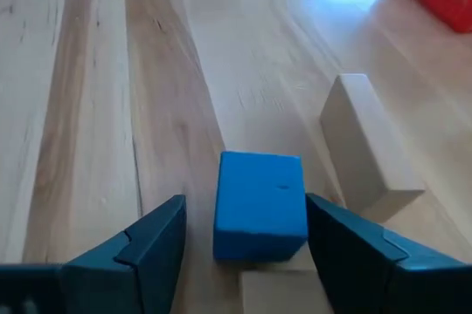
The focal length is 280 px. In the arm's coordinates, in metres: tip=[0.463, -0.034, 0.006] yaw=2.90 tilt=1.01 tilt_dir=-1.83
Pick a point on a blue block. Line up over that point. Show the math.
Blue block: at (258, 205)
Spot straight below the gripper: (247, 206)
Error right in the picture ~ 0.001 m
Error up in the picture ~ -0.008 m
Picture right, in the arm's axes = (cos(yaw), sin(yaw)) = (cos(2.90), sin(2.90)) = (-0.971, 0.239)
Picture up, in the arm's axes = (-sin(yaw), cos(yaw)) = (-0.239, -0.971)
Move = error right * picture right + error up * picture up = 0.001 * (-0.971, 0.239) + (-0.008) * (-0.239, -0.971) = (0.001, 0.008) m
Target = tip + move = (0.463, -0.034) + (0.001, 0.008) = (0.464, -0.026) m
Distance to move = sqrt(0.001**2 + 0.008**2) = 0.008 m
Lined up already (within 0.02 m)? 0.008 < 0.02, so yes
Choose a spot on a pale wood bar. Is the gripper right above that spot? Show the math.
Pale wood bar: at (369, 143)
Spot straight below the gripper: (247, 206)
Error right in the picture ~ 0.047 m
Error up in the picture ~ 0.020 m
Picture right, in the arm's axes = (cos(yaw), sin(yaw)) = (cos(2.90), sin(2.90)) = (-0.971, 0.239)
Picture up, in the arm's axes = (-sin(yaw), cos(yaw)) = (-0.239, -0.971)
Move = error right * picture right + error up * picture up = 0.047 * (-0.971, 0.239) + 0.020 * (-0.239, -0.971) = (-0.050, -0.008) m
Target = tip + move = (0.463, -0.034) + (-0.050, -0.008) = (0.413, -0.042) m
Distance to move = sqrt((-0.050)**2 + (-0.008)**2) = 0.051 m
Lined up (within 0.02 m)? 0.051 >= 0.02, so no
